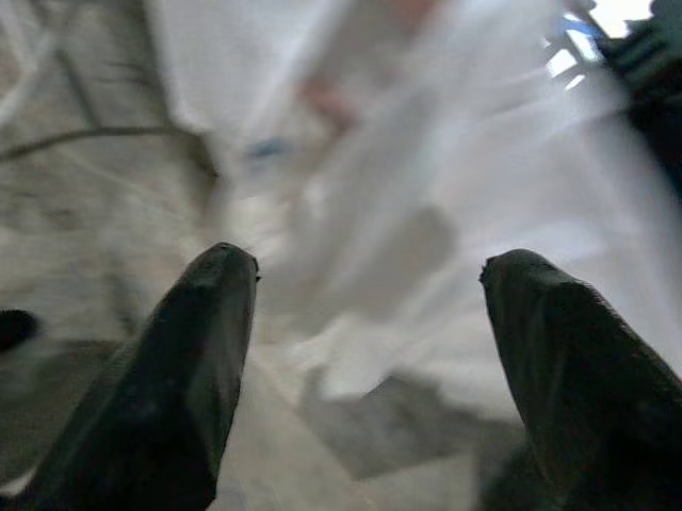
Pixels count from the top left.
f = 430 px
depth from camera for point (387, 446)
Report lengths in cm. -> It's about 88.2 cm away.
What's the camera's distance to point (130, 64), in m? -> Its depth is about 1.012 m.
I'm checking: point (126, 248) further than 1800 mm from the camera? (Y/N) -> N
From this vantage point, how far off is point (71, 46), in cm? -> 96.5 cm from the camera.
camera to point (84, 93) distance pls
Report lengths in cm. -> Looks like 93.4 cm.
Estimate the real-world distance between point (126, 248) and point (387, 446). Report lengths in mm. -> I get 662 mm.
